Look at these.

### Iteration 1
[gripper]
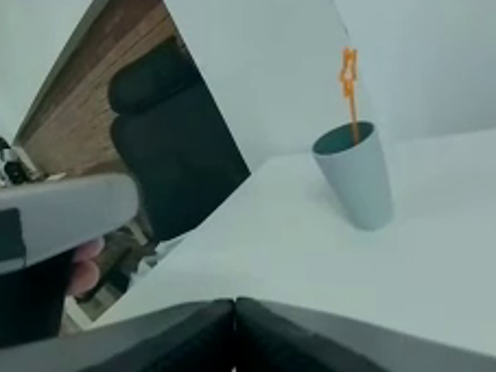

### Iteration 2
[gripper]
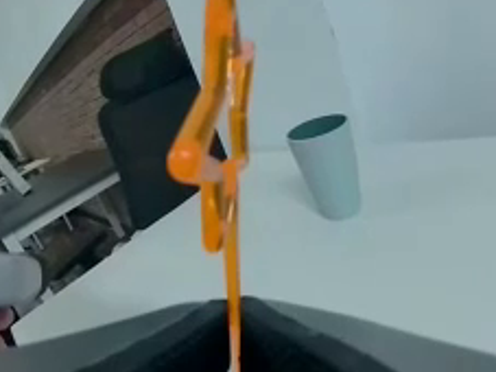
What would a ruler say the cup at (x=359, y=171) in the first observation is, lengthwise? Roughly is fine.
131mm

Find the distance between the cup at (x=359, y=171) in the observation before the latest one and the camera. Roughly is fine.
346mm

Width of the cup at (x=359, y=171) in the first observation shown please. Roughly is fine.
64mm

